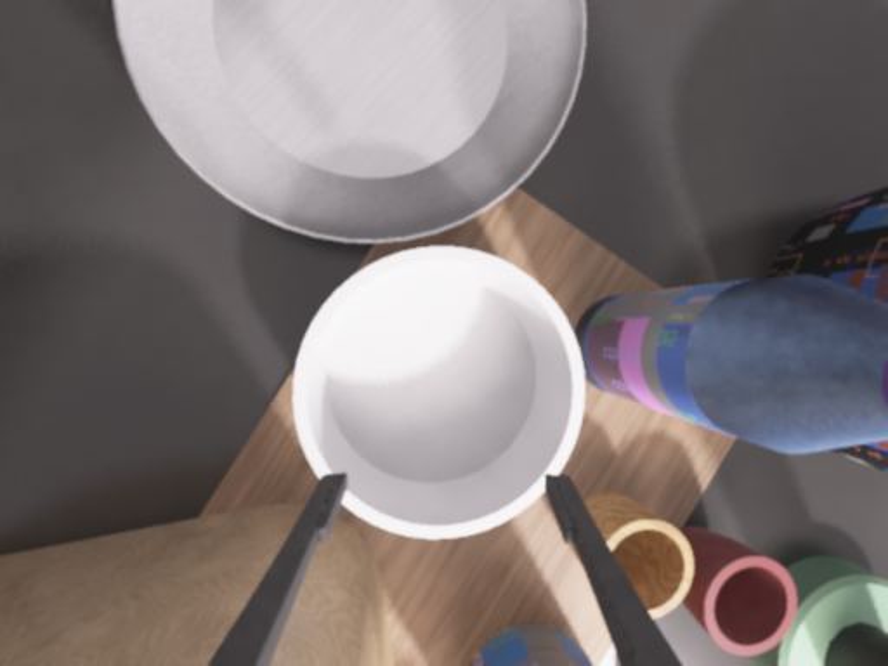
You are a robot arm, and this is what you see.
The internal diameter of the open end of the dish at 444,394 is 10.8 centimeters.
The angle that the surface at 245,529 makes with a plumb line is 0°.
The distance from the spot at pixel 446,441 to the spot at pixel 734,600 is 17.2 centimeters.
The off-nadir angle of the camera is 7°.
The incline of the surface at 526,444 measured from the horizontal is 89°.
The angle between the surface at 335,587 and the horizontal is 90°.
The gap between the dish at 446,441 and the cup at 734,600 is 9.6 centimeters.
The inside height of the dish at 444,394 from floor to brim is 4.6 centimeters.
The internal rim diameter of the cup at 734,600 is 3.8 centimeters.
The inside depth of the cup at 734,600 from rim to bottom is 3.8 centimeters.
